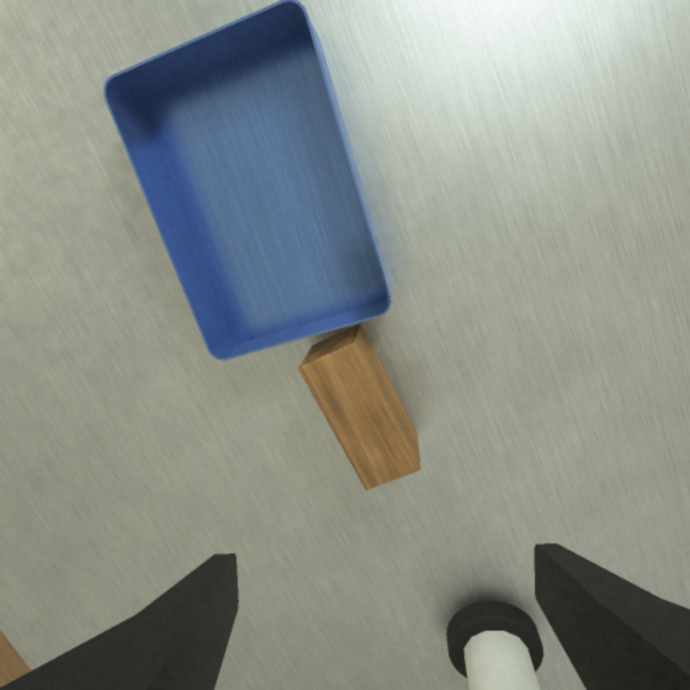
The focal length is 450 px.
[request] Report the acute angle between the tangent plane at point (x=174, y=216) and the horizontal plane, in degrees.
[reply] Roughly 90°.
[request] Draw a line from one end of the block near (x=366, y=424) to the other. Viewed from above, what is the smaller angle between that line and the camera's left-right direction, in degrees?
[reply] Roughly 63°.
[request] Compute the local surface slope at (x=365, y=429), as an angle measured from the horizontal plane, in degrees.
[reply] Roughly 0°.
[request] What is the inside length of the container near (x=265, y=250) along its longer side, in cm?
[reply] Roughly 20.3 cm.
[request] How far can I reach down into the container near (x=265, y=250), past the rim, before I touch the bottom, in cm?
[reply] Roughly 4.5 cm.
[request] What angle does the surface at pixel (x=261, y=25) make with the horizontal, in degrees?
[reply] Roughly 90°.
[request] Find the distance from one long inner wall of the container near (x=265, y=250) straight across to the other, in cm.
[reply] Roughly 14.3 cm.
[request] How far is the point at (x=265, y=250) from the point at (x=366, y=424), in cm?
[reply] Roughly 16.0 cm.
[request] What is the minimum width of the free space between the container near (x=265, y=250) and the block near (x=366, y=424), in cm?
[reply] Roughly 1.0 cm.
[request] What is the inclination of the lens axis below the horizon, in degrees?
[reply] Roughly 72°.
